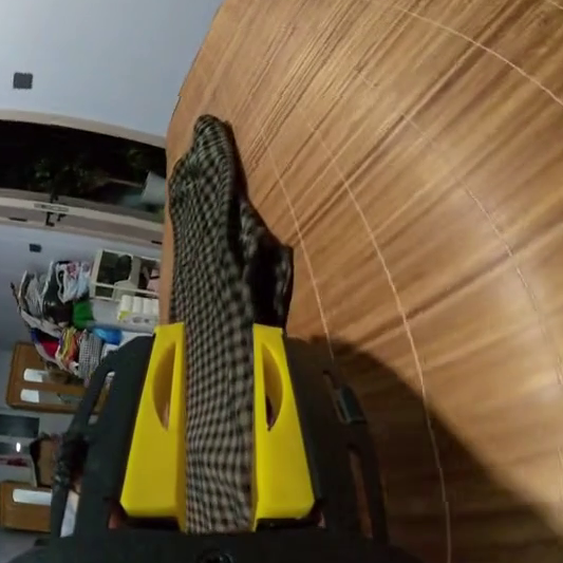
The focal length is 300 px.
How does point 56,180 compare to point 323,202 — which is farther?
point 56,180

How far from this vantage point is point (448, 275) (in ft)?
0.519

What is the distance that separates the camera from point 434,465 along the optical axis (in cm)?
13.2

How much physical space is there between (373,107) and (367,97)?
1.6 centimetres

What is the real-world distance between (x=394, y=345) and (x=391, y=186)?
4.26 inches

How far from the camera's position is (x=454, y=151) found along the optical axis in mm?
163

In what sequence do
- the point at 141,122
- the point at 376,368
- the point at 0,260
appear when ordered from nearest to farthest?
the point at 376,368
the point at 141,122
the point at 0,260

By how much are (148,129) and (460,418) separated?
201.1 centimetres

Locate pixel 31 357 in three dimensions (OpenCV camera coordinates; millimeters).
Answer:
(-3861, 1028, 3387)

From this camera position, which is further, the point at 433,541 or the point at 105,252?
the point at 105,252

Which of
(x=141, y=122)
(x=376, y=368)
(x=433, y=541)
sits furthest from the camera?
(x=141, y=122)

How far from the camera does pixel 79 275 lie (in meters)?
2.227

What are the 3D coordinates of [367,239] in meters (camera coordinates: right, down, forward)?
(0.062, -0.031, 0.214)

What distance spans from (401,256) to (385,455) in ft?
0.406

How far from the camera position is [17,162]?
2103mm

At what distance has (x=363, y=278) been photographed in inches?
8.24

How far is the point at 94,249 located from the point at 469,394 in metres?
2.873

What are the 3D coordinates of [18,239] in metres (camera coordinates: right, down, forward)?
(-2.310, -0.514, 1.990)

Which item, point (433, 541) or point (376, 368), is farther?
point (376, 368)

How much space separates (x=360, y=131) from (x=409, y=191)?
3.18 inches

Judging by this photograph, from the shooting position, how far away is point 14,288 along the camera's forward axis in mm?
2358

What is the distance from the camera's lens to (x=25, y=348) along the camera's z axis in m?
3.395

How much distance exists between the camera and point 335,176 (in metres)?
0.254
